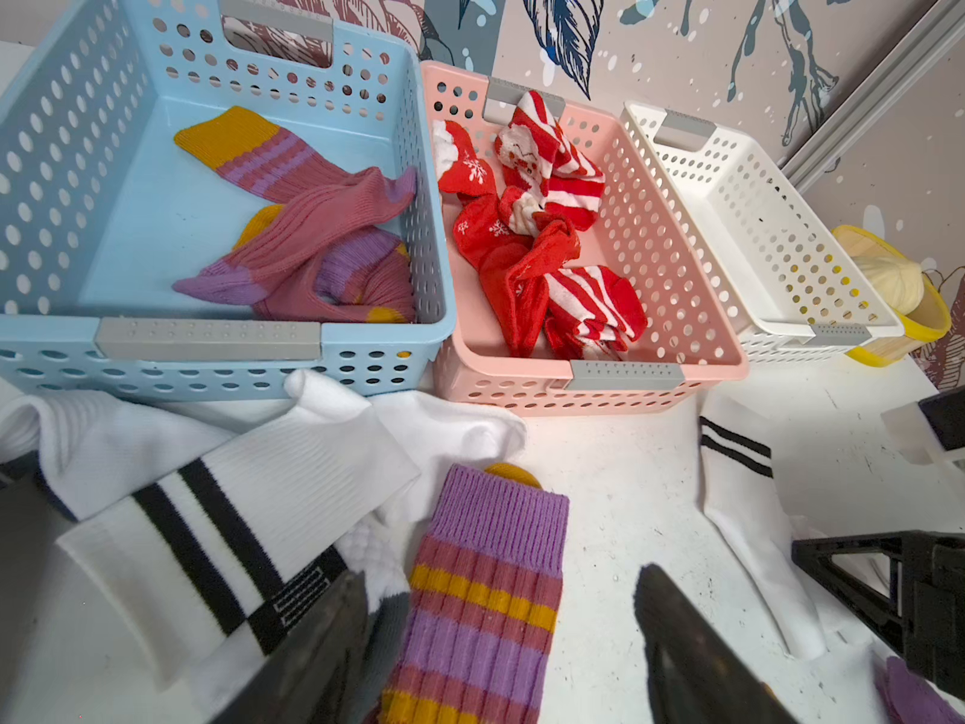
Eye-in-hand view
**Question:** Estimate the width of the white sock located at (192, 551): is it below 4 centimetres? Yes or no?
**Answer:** no

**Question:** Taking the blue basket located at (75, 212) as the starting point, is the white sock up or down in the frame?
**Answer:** down

